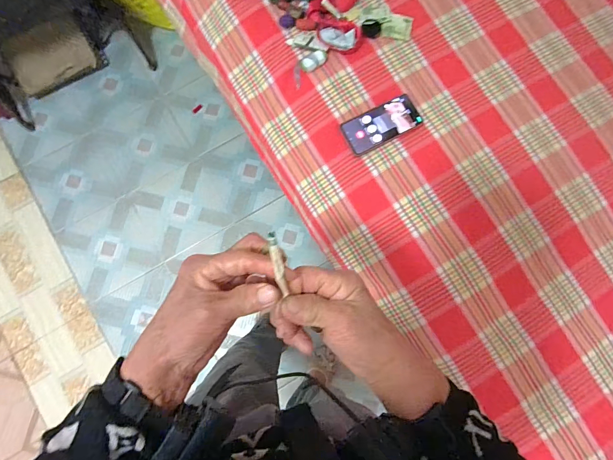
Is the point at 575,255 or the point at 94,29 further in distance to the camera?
the point at 94,29

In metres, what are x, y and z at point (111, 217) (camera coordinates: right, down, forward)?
(-0.753, -0.047, 1.320)

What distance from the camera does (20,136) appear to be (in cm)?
134.5

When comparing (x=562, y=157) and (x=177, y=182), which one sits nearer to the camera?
(x=562, y=157)

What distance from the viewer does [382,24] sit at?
733 mm

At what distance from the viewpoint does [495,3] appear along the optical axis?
2.505 feet

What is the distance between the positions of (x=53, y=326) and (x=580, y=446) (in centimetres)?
157.4

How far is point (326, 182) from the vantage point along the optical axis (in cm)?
71.3

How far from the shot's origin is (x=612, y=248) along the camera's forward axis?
2.348ft

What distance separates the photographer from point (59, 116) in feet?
4.620

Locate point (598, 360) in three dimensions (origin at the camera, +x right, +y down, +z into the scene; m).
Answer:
(0.580, 0.258, 0.679)

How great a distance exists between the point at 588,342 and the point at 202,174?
127.3cm

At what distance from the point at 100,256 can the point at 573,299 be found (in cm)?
145.8

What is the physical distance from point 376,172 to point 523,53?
44.9 cm

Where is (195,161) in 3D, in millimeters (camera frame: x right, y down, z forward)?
(-447, -274, 1372)

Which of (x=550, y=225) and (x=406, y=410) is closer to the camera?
(x=406, y=410)

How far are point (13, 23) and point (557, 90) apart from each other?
1.732 metres

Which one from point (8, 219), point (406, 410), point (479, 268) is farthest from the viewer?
point (8, 219)

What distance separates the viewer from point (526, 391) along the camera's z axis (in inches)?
25.91

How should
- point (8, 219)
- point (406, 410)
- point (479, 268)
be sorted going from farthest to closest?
point (8, 219) → point (479, 268) → point (406, 410)

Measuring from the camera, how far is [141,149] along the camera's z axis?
139.1cm

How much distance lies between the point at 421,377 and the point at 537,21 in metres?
0.872

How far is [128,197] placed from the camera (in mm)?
1346
